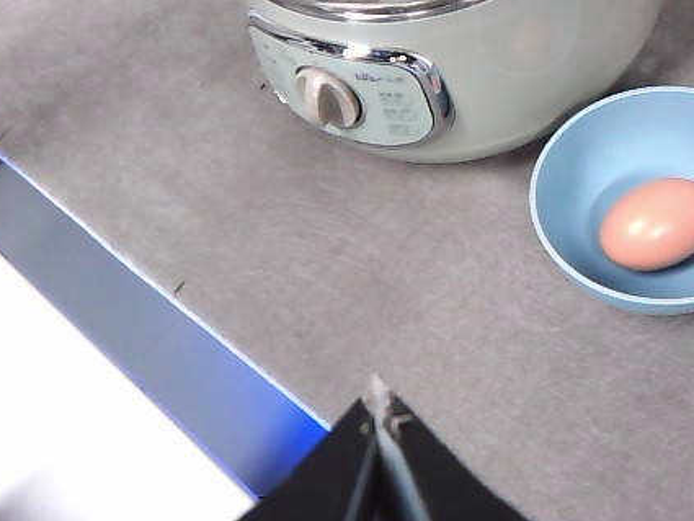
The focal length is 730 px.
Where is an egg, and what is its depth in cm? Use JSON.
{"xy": [658, 224], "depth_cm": 36.1}
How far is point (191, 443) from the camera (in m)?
0.42
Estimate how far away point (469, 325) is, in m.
0.40
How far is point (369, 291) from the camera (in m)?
0.42
